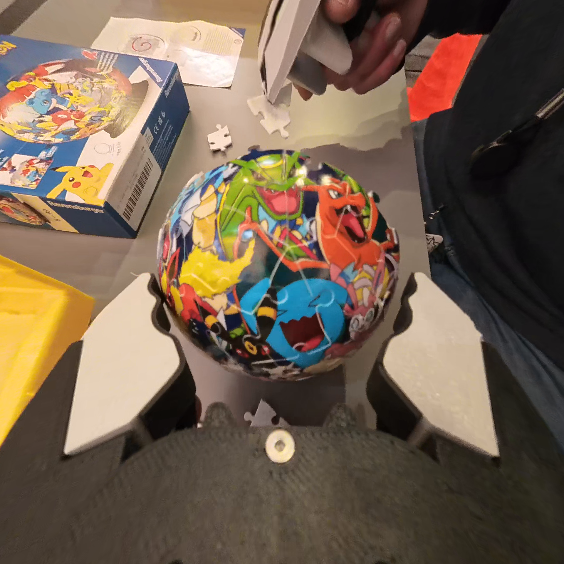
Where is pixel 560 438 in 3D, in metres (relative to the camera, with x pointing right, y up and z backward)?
(0.218, -0.122, -0.185)

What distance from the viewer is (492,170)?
19.4 cm

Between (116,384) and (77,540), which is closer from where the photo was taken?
(77,540)

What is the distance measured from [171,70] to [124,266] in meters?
0.211

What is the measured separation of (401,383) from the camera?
6.5 centimetres

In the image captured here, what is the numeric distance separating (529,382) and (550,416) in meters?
0.026

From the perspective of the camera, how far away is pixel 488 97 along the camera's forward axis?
0.205m

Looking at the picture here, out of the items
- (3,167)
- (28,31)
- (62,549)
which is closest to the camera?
(62,549)

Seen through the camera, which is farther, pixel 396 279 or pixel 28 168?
pixel 28 168

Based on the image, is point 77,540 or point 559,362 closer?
point 77,540

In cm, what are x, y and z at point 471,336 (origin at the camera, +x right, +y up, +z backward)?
(6.3, -1.8, -7.9)

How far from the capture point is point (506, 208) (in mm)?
201

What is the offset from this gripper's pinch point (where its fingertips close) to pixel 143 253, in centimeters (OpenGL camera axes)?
(-12.9, 1.6, -7.7)

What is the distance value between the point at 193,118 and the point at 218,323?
0.308 m

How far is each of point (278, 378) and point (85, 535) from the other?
2.76 inches

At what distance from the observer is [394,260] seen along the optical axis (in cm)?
10.0

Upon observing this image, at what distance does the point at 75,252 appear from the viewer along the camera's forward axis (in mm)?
218

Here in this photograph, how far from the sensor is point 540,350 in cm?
20.2

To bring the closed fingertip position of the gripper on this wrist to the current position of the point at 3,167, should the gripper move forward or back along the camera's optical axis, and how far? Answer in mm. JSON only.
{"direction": "forward", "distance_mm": 45}

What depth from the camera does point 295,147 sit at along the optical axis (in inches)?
10.89

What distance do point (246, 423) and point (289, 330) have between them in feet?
0.409

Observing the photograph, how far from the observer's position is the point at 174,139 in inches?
10.61

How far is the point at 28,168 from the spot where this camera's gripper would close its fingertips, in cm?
22.4

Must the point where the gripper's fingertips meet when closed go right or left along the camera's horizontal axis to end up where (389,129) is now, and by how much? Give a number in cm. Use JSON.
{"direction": "right", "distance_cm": 13.3}

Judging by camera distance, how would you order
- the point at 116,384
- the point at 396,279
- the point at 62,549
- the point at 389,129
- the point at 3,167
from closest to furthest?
1. the point at 62,549
2. the point at 116,384
3. the point at 396,279
4. the point at 3,167
5. the point at 389,129

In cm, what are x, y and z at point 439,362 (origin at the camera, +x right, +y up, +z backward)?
(4.7, -2.4, -7.1)

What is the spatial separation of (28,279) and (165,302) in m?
0.094
